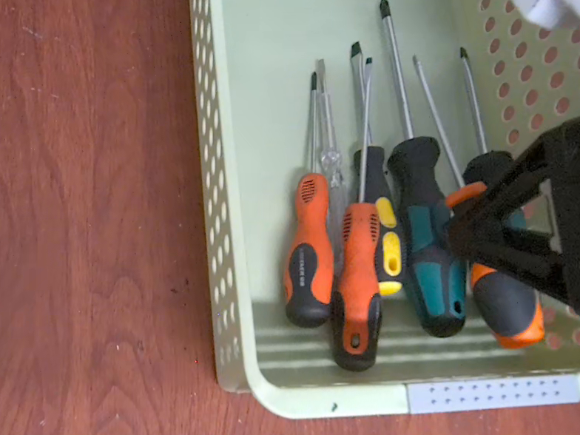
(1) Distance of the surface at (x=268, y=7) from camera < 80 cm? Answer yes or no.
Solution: Yes
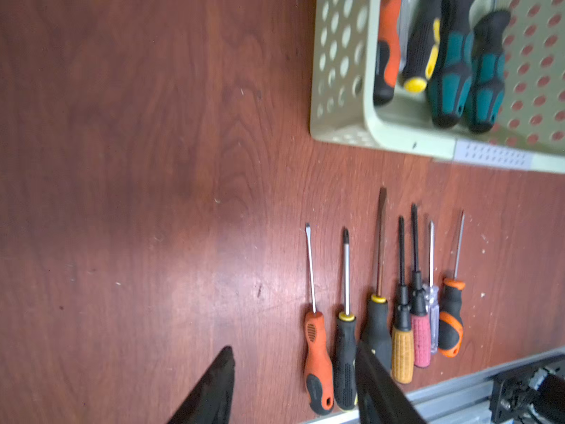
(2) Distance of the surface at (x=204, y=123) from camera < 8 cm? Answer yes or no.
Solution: No
